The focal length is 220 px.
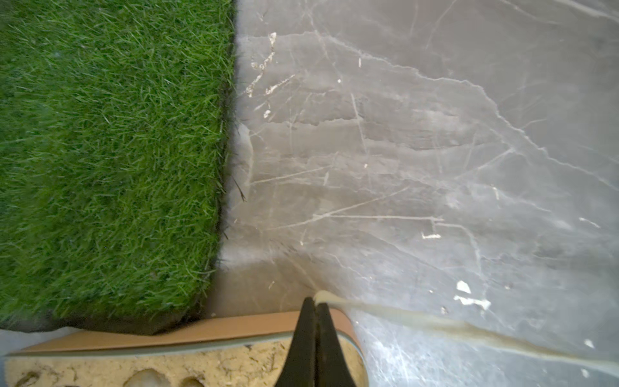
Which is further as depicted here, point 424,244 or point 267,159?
point 267,159

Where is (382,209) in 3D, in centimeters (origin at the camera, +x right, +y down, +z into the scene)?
(5.6, 1.6, 17.0)

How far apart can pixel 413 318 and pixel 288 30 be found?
0.811 feet

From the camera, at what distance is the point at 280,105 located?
19.1 cm

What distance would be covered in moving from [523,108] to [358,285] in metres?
0.18

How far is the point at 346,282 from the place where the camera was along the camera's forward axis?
168 mm

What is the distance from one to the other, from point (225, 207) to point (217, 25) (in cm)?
15.4

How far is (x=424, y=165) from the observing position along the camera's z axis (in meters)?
0.17

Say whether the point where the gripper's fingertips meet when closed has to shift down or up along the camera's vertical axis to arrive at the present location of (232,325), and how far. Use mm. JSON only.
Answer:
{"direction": "down", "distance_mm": 40}

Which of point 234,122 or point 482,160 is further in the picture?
point 234,122

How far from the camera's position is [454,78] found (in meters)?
0.17

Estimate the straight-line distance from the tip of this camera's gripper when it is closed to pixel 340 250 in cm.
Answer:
7.9

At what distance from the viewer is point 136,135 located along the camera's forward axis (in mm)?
188

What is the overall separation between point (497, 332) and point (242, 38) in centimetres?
30.3

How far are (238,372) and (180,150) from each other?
0.16m

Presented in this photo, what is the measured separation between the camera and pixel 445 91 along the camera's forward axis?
17.4cm

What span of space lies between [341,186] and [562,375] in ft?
0.62

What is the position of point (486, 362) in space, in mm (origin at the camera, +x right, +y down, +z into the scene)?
(123, 115, 151)

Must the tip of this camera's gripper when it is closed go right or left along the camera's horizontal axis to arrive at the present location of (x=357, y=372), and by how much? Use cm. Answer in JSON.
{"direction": "right", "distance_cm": 2.5}

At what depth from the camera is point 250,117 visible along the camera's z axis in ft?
0.63

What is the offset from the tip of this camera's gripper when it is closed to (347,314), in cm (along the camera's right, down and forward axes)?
(2.8, 4.1, 7.0)

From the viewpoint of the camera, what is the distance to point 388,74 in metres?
0.18

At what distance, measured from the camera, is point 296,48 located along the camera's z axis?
7.67 inches

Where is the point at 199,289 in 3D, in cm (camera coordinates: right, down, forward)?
(-8.7, 7.4, 16.8)
